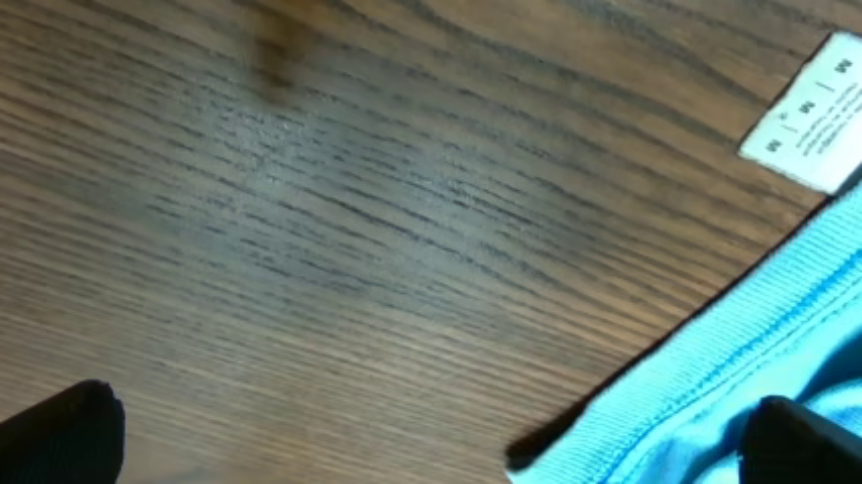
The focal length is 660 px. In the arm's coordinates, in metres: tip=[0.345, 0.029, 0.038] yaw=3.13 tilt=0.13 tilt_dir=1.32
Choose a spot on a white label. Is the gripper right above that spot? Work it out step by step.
White label: at (834, 111)
Going straight down, the gripper lands at: (439, 222)
Error right in the picture ≈ 0.071 m
Error up in the picture ≈ 0.028 m
Picture right, in the arm's axes = (cos(yaw), sin(yaw)) = (cos(3.13), sin(3.13)) = (-1.000, 0.012)
Picture up, in the arm's axes = (-sin(yaw), cos(yaw)) = (-0.012, -1.000)
Move = error right × picture right + error up × picture up = 0.071 × (-1.000, 0.012) + 0.028 × (-0.012, -1.000) = (-0.071, -0.027) m
Goal = tip + move = (0.345, 0.029) + (-0.071, -0.027) = (0.274, 0.002) m
Distance to move = √((-0.071)² + (-0.027)²) = 0.076 m
Lined up (within 0.02 m)? 0.076 ≥ 0.02, so no
